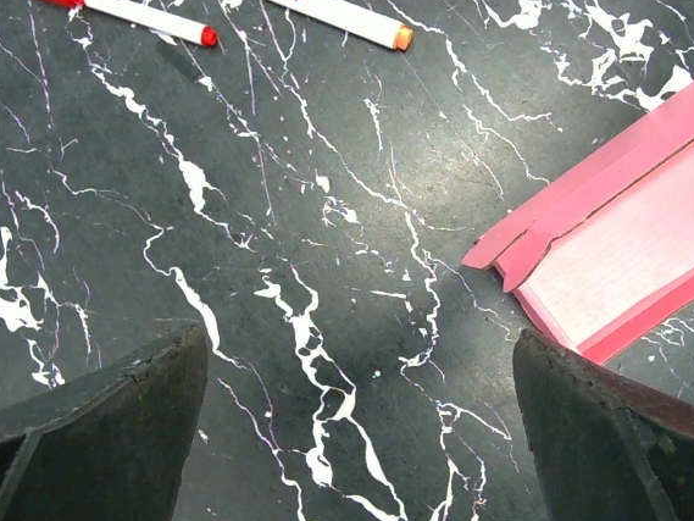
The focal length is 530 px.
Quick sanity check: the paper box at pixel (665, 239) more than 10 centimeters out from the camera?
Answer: Yes
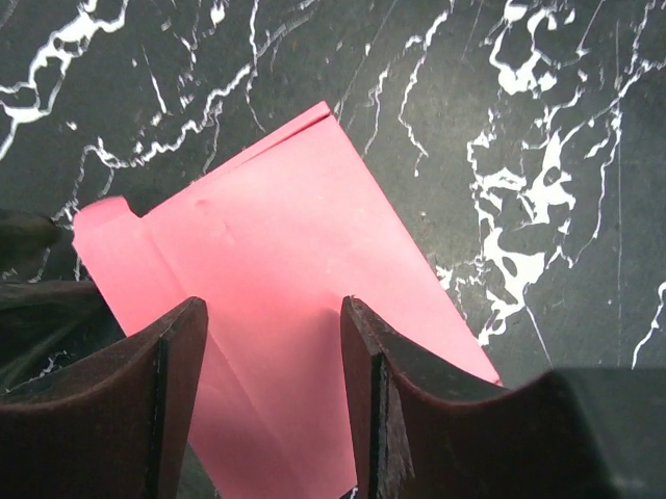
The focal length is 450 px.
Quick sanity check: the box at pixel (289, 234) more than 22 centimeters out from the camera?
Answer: No
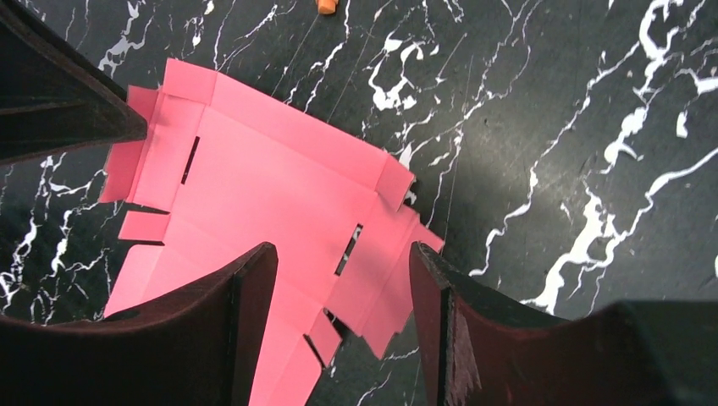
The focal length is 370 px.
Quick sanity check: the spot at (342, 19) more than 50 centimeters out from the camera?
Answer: No
